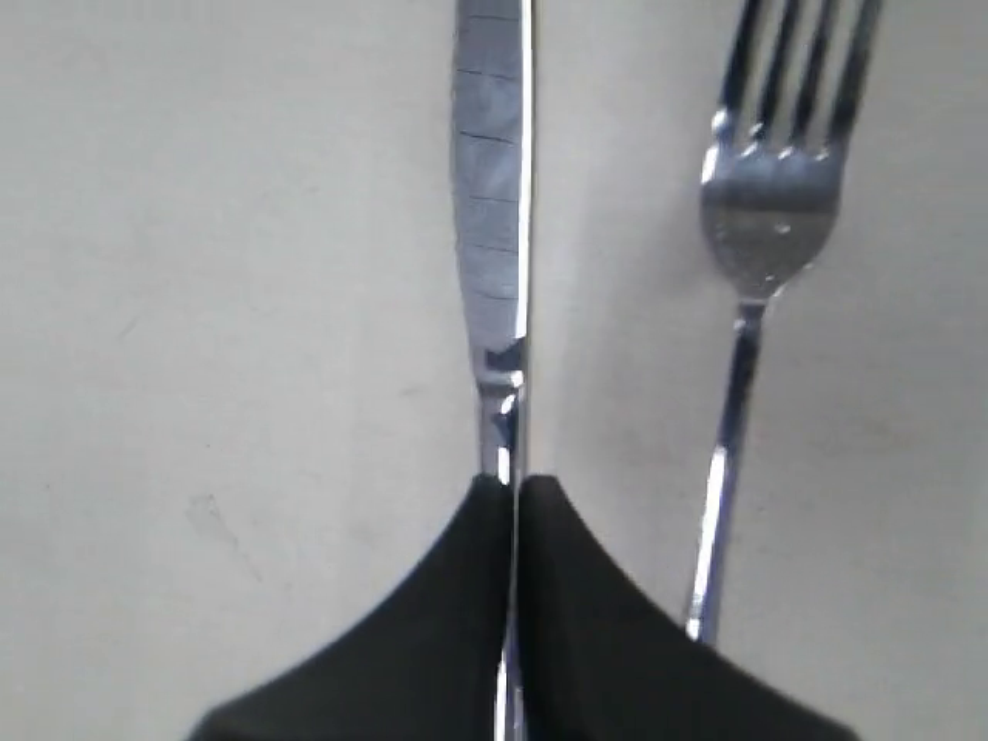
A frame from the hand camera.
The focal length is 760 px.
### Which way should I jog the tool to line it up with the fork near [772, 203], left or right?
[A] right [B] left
A

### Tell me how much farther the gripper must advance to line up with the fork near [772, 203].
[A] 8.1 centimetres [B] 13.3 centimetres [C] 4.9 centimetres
C

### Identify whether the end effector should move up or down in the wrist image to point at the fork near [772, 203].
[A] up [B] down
A

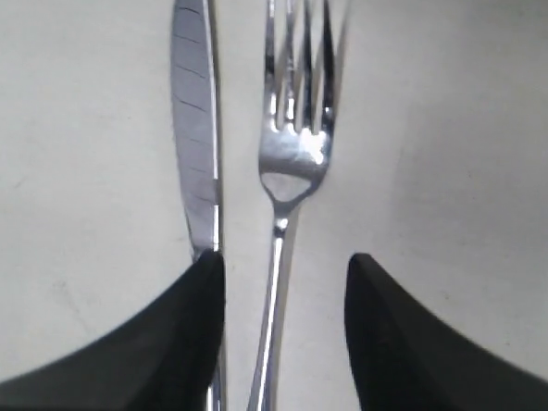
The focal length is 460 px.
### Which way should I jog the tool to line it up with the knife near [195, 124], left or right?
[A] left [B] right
A

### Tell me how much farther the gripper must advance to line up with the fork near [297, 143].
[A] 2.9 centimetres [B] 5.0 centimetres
B

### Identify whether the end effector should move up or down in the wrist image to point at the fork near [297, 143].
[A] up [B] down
A

